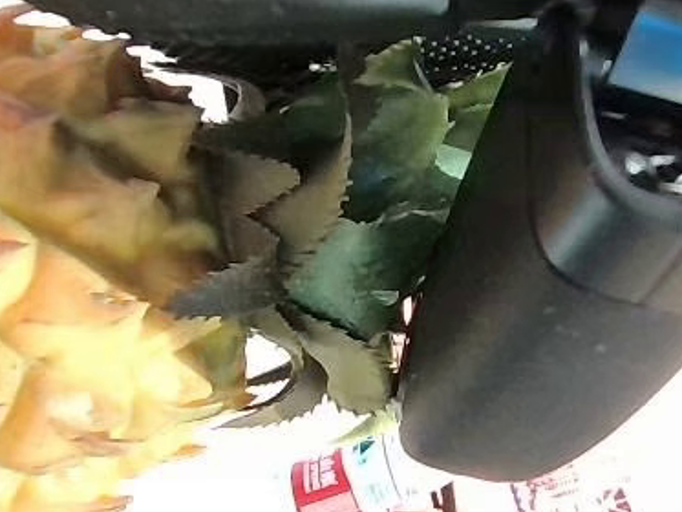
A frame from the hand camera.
### How far away from the viewer does the spot at pixel [33, 297] sit? Measure in centimetres.
9.1 cm

### Between the spot at pixel [415, 30] and the spot at pixel [28, 480], how much farther out is the latter? Measure in centimetres.
4.0 cm

### I want to know how far the spot at pixel [50, 331] is from the camera. Measure in centimetres.
9.3 cm

### Give the depth of the spot at pixel [19, 172] relative to the camera. Measure in centimetres.
8.9 cm

